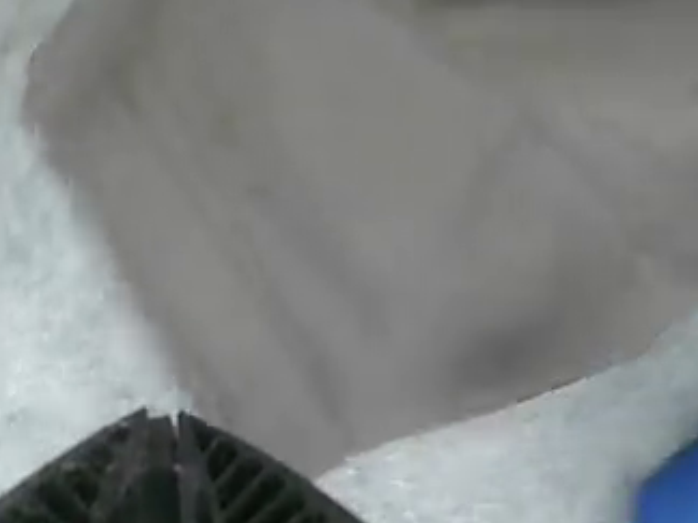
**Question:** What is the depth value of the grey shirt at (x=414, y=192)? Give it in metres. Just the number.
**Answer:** 0.203

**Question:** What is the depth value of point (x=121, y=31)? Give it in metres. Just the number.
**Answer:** 0.185

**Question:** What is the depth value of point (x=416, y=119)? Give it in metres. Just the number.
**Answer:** 0.197

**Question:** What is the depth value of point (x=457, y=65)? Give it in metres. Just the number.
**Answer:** 0.194

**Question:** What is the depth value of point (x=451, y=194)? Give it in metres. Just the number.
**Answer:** 0.204

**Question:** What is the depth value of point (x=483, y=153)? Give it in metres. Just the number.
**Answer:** 0.201

